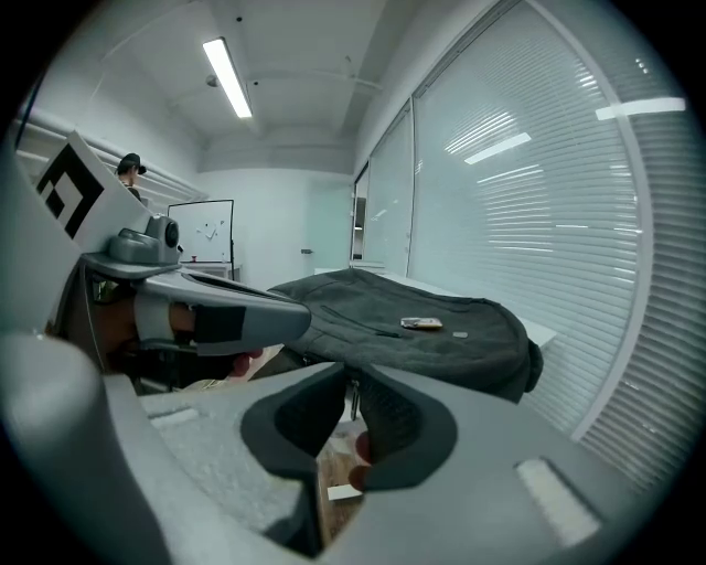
Between the surface at [466, 188] and the surface at [253, 199], which is nearer the lens? The surface at [466, 188]
Tell me the distance between the camera and the surface at [406, 214]. Answer in cm. Roughly is fine. Say it as you would aloud. One hundred fifteen centimetres
Need depth of the surface at [284, 241] from the camera. Answer in cm. Roughly is fine. Say it as you would aloud. Two hundred eighty-three centimetres
I want to know how far the surface at [257, 163] is from the camera. Answer in cm. Roughly is fine. Say it as you would aloud. Two hundred forty-eight centimetres
Not the pixel distance, the real one: how far is the surface at [284, 241] from the surface at [253, 199], in cm? Roughly is fine. Say it as you would aloud. Ninety-nine centimetres
What's the camera depth reading for the surface at [356, 195], in cm? Roughly is fine. Say it as you would aloud. Two hundred ninety-three centimetres
